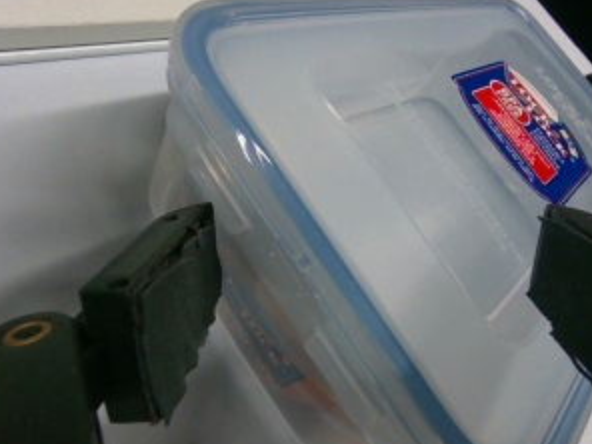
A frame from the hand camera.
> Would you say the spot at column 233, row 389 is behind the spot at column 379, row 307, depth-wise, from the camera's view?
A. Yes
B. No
A.
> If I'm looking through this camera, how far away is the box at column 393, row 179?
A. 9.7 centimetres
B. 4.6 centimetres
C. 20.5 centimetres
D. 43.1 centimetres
A.
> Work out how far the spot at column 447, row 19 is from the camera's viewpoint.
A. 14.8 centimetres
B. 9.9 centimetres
A.
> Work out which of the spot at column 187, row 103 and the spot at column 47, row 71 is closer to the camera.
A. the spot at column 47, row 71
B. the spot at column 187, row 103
B.
